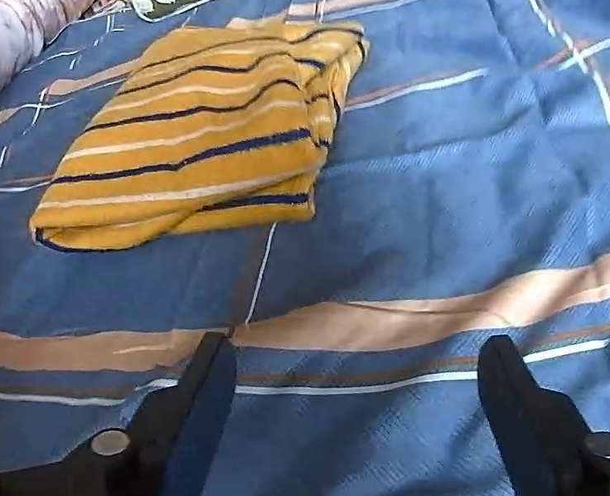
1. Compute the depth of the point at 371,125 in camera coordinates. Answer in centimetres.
~33.5 cm
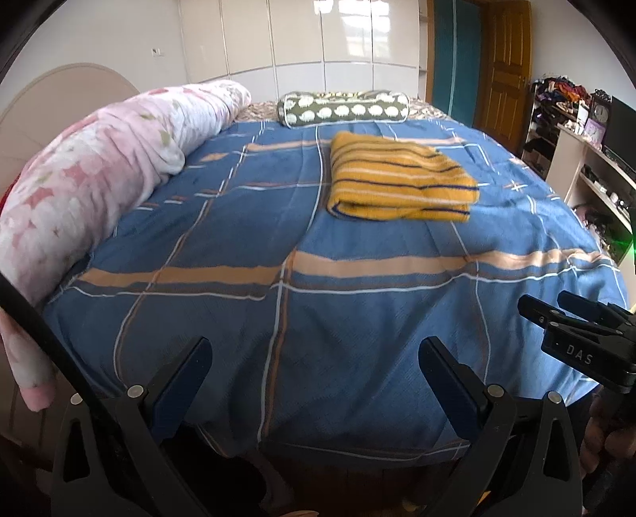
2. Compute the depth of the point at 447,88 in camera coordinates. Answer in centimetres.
~210.7 cm
